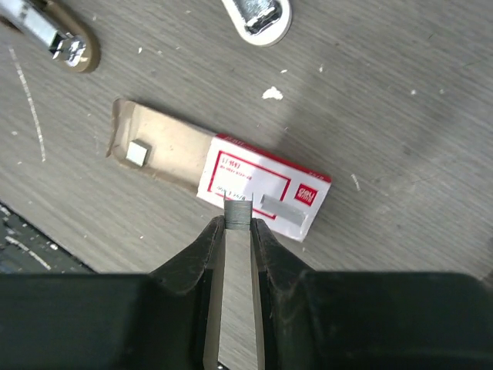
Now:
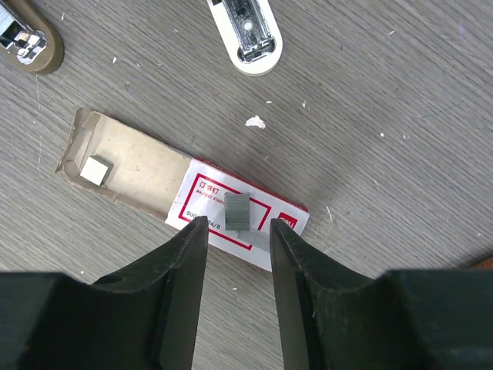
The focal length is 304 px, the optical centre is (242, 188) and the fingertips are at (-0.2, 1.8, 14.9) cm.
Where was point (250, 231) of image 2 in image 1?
[273, 202]
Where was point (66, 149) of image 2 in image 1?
[111, 137]
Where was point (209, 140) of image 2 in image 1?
[230, 116]
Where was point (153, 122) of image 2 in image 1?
[179, 104]
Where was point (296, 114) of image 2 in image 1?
[314, 80]
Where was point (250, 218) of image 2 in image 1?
[272, 191]
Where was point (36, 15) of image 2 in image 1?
[73, 20]
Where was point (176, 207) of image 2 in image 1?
[204, 182]
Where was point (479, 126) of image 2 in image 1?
out of view
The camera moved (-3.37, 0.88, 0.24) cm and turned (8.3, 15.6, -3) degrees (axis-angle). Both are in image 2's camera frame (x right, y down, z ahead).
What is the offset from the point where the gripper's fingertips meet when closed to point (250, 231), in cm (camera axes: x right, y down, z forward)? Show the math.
Match in image 1: (273, 202)
Lens distortion: small
Corrected for the turn = (273, 202) rotated by (-8.3, -15.6, 3) degrees = (187, 247)
Disparity in x = 187 − 250 = -63 px
Pixels from centre = 187 − 242 = -55 px
Depth = (focal length × move right − pixels from centre × move ahead) / disparity = (304 × (-3.37) − (-55) × 0.24) / (-63) = (-1024.48 − (-13.2)) / (-63) = -1011.28 / (-63) = 16.1 cm
Right of the camera = (x − centre x) × depth / focal length = (250 − 242) × 16.1 / 304 = 0.4 cm
Down from the camera = (y − centre y) × depth / focal length = (231 − 188) × 16.1 / 304 = 2.3 cm
Offset = (right, down, depth) − fingertips = (0.4, 2.3, 16.1) − (-0.2, 1.8, 14.9) = (0.6, 0.5, 1.2) cm
Is that point where the fingertips would close? maybe
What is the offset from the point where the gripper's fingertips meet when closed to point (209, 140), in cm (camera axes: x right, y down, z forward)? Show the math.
Match in image 1: (230, 116)
Lens distortion: small
Corrected for the turn = (230, 116) rotated by (-8.3, -15.6, 3) degrees = (148, 156)
Disparity in x = 148 − 209 = -61 px
Pixels from centre = 148 − 242 = -94 px
Depth = (focal length × move right − pixels from centre × move ahead) / disparity = (304 × (-3.37) − (-94) × 0.24) / (-61) = (-1024.48 − (-22.56)) / (-61) = -1001.92 / (-61) = 16.4 cm
Right of the camera = (x − centre x) × depth / focal length = (209 − 242) × 16.4 / 304 = -1.8 cm
Down from the camera = (y − centre y) × depth / focal length = (140 − 188) × 16.4 / 304 = -2.6 cm
Offset = (right, down, depth) − fingertips = (-1.8, -2.6, 16.4) − (-0.2, 1.8, 14.9) = (-1.6, -4.4, 1.5) cm
Is that point where the fingertips would close? no
